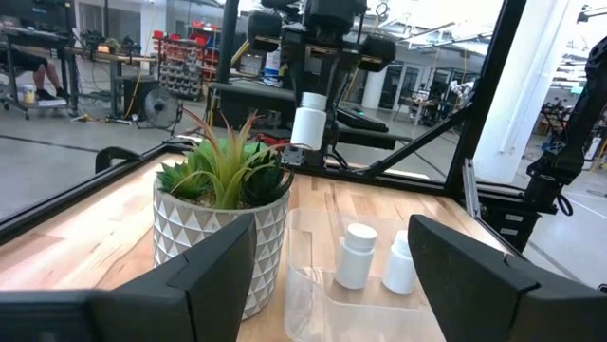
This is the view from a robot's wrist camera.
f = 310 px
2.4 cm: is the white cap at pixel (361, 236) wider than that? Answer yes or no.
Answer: yes
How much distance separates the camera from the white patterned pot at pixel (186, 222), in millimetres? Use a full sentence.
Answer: From the viewpoint of this photo, the white patterned pot at pixel (186, 222) is 260 mm away.
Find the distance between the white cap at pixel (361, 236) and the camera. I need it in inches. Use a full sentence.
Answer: In this image, the depth of the white cap at pixel (361, 236) is roughly 14.5 in.
